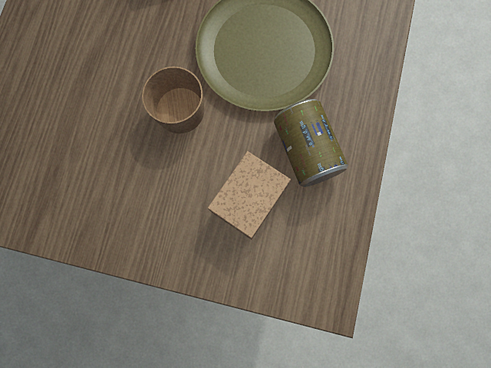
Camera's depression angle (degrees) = 79
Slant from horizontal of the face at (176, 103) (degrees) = 0
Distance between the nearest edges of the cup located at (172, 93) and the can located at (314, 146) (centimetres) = 10.8
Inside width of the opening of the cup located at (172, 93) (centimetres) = 8.3
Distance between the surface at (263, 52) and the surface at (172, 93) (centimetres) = 16.3
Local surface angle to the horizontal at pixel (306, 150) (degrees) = 27
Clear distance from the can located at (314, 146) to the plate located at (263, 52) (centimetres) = 1.6
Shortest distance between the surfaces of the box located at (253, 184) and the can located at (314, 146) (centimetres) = 1.3
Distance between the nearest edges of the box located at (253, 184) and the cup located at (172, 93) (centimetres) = 9.3
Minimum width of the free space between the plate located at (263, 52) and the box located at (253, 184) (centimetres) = 7.7
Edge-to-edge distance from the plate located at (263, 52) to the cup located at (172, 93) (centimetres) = 1.8
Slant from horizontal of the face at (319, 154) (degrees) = 5
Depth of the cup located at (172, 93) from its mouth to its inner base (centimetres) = 5.8
